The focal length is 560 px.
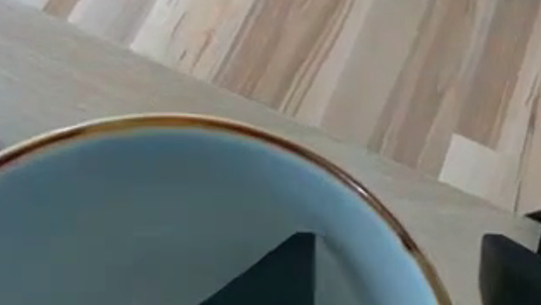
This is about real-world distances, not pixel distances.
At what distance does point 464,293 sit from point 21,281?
152mm

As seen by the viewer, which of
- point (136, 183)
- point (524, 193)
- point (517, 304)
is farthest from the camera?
point (524, 193)

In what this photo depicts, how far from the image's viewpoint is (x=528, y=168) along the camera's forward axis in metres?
0.37

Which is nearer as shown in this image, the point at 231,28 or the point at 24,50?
the point at 24,50

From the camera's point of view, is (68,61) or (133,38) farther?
(133,38)

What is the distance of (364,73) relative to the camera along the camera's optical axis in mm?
384

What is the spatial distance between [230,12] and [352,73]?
0.09 meters

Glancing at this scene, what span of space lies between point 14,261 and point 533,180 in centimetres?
34.6

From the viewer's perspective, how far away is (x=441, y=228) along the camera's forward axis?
207 millimetres

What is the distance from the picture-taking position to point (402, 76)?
0.39 metres

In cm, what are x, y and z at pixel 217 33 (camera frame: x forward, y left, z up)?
(38.7, 3.4, 8.0)

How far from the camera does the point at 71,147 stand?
103 mm

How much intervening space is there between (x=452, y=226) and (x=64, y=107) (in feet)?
0.49

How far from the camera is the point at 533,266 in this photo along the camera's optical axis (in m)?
0.08

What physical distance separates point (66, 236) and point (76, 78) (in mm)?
121

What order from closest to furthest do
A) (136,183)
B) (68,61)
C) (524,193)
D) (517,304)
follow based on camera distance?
(517,304), (136,183), (68,61), (524,193)

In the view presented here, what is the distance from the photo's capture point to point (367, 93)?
38.0 centimetres

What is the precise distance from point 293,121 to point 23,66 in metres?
0.10

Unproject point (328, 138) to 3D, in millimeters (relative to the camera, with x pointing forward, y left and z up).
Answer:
(217, -23, 5)

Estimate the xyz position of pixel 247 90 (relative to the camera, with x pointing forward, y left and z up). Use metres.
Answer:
(0.377, 0.014, 0.041)

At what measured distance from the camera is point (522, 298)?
78mm

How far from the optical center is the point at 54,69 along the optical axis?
219 mm

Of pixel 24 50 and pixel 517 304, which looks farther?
pixel 24 50
